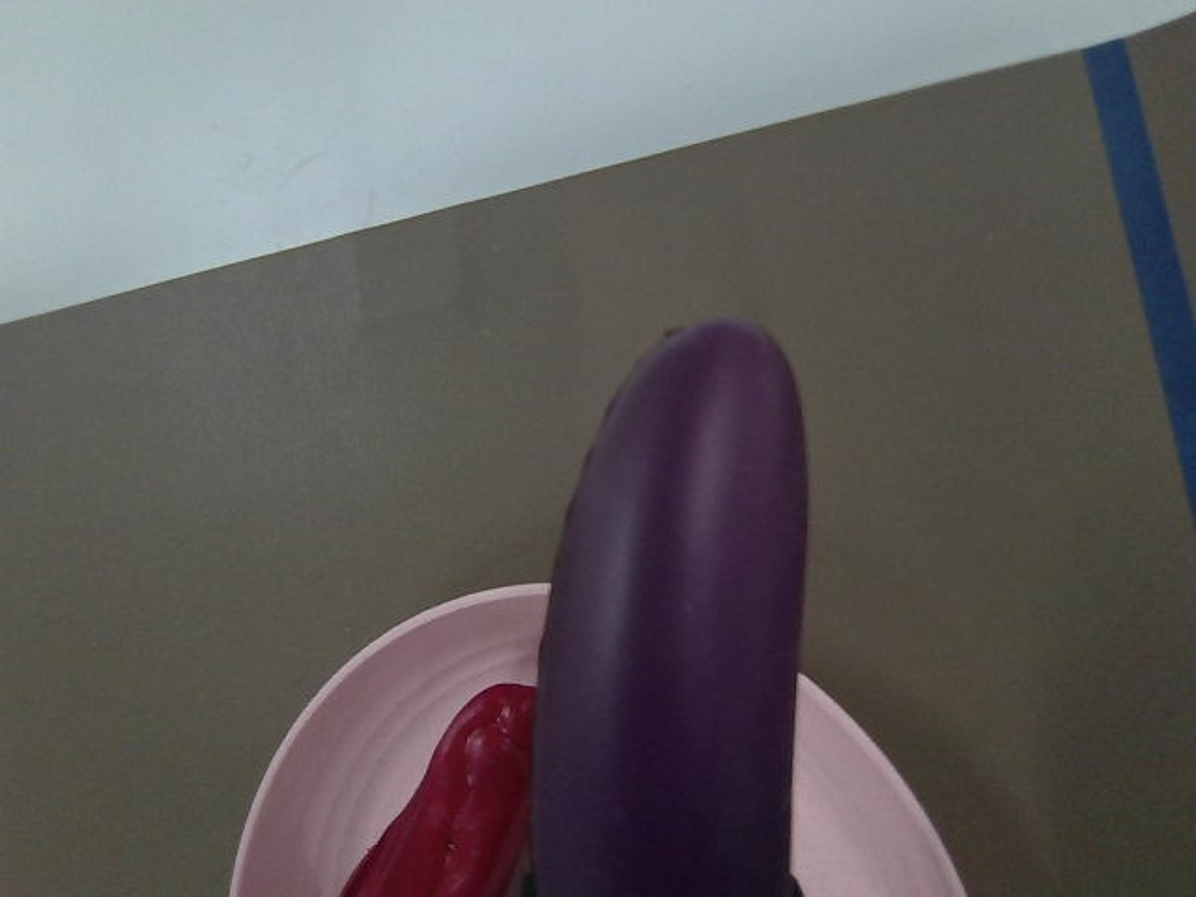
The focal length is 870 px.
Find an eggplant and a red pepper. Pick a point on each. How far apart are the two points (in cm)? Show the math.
Eggplant: pixel (662, 755), depth ≈ 11.9 cm
Red pepper: pixel (455, 841), depth ≈ 22.3 cm
Gap in the image plane ≈ 7.4 cm
Depth gap = 22.3 − 11.9 = 10.4 cm
Total distance = √(gap in the image plane² + depth gap²) = √(7.4² + 10.4²) = 12.8 cm
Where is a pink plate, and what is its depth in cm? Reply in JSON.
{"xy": [350, 761], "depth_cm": 25.5}
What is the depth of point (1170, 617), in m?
0.208
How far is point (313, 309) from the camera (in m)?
0.301
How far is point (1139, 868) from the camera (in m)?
0.203
